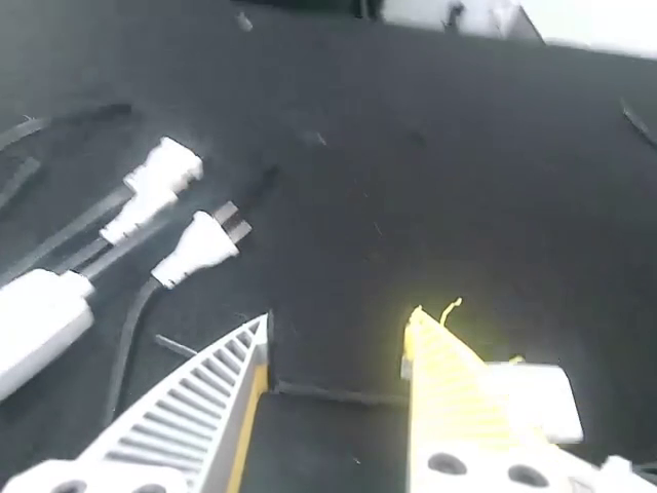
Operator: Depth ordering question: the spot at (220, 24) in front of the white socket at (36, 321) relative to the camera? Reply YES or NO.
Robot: NO
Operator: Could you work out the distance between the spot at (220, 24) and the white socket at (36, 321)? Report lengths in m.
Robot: approximately 0.276m
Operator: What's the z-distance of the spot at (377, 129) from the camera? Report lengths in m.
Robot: approximately 0.324m
